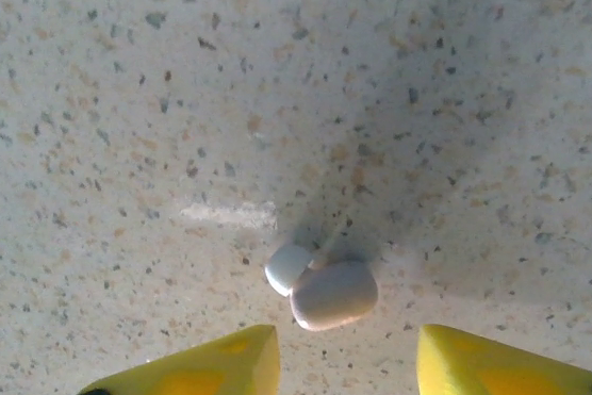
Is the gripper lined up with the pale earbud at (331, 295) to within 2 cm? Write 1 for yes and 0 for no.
1
